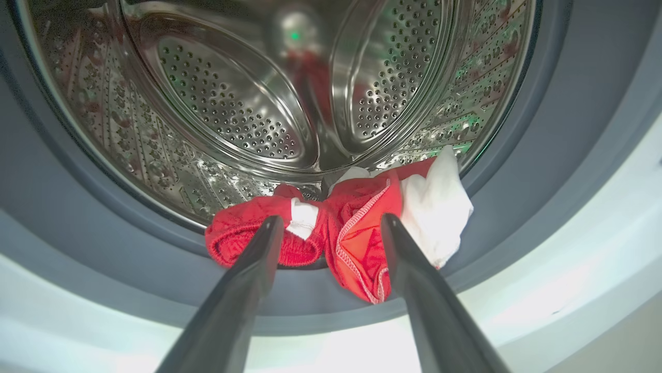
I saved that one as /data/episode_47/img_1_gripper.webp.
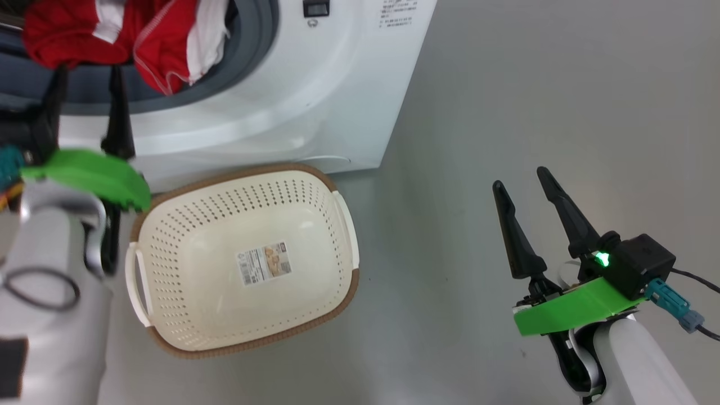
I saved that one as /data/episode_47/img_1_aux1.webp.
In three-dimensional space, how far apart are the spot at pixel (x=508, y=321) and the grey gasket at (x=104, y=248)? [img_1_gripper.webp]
Approximately 289 mm.
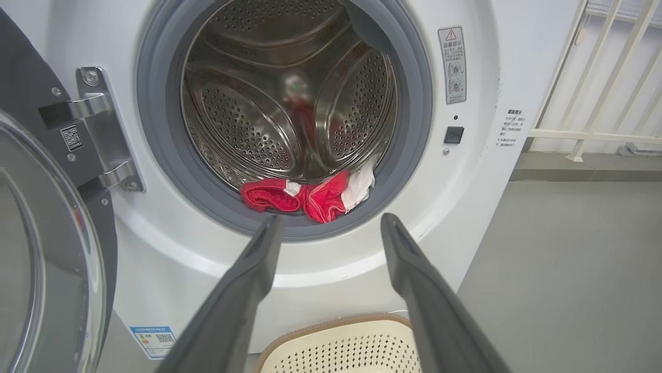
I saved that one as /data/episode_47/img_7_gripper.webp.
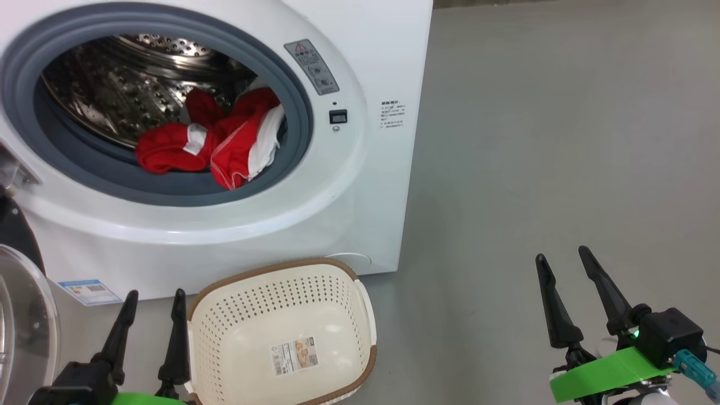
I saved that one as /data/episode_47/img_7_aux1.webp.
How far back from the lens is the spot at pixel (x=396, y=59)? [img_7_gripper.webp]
Looks like 263 mm.
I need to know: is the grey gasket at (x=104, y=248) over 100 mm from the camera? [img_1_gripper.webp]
yes
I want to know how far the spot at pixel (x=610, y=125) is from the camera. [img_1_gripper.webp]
Roughly 85 mm.
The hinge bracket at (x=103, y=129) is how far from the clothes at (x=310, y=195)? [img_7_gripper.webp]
Estimated: 249 mm.
